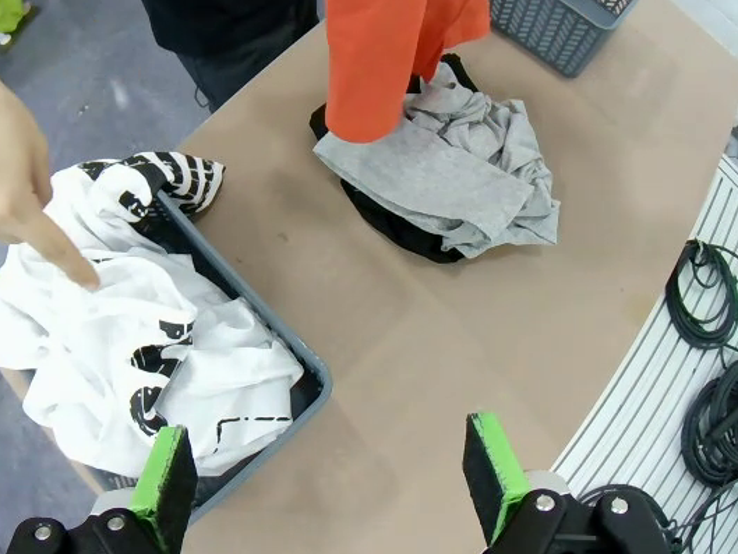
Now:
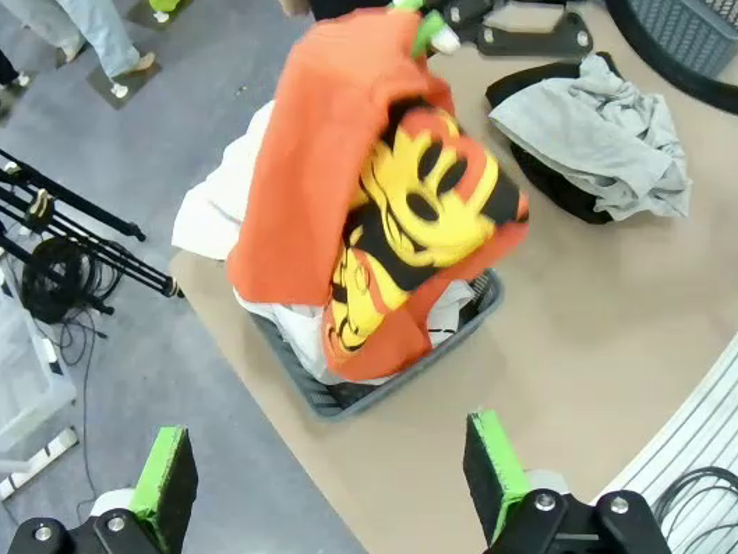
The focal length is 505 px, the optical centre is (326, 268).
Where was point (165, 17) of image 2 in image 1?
[7, 38]
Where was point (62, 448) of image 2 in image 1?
out of view
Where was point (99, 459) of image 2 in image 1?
out of view
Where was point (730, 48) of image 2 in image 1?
[601, 37]
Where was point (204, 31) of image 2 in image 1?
[46, 49]
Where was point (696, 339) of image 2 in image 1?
[574, 376]
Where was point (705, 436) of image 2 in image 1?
[596, 456]
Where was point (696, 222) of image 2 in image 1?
[566, 243]
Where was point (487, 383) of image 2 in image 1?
[337, 457]
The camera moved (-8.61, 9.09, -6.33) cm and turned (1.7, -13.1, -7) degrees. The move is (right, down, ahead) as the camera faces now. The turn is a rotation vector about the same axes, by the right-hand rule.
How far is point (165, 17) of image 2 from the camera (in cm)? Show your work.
Same point in image 1: (7, 38)
Lens distortion: too large to triangulate
Estimated depth ≈ 217.0 cm
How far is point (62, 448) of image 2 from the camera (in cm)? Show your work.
Same point in image 1: out of view, so can't triangulate
Estimated depth ≈ 154.2 cm
